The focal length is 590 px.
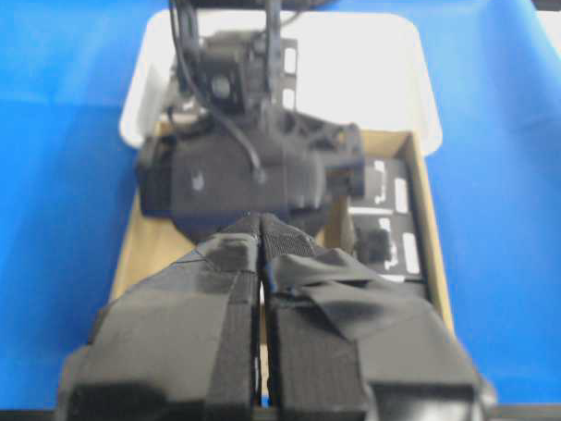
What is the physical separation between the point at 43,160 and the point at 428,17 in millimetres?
487

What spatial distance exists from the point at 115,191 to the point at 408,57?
1.131ft

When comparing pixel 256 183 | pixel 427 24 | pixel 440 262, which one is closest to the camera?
pixel 256 183

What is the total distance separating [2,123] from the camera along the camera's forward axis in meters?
0.59

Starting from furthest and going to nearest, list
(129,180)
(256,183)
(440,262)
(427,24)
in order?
(427,24), (129,180), (440,262), (256,183)

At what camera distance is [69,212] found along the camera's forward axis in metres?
0.52

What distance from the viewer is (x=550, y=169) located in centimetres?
56.6

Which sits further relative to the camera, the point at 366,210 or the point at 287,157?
the point at 366,210

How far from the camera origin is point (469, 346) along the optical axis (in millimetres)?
444

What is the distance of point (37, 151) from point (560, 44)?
0.64 meters

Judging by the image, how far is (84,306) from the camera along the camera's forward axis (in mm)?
455

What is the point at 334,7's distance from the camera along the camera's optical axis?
741 mm

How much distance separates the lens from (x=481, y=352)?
1.447 feet

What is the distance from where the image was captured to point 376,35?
0.68 meters

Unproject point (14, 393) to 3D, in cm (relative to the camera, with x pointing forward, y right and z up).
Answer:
(40.8, -18.7, -12.8)

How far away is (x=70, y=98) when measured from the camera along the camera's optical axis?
0.61 meters

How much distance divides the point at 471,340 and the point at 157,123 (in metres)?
0.32

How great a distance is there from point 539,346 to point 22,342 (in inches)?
15.23

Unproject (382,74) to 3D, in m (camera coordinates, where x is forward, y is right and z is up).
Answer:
(0.655, 0.113, 0.151)

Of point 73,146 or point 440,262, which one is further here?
point 73,146

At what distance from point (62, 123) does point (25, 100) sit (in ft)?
0.19

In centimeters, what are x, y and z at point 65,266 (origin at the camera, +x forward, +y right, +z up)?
(47.9, -17.6, -4.5)

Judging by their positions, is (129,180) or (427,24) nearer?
(129,180)
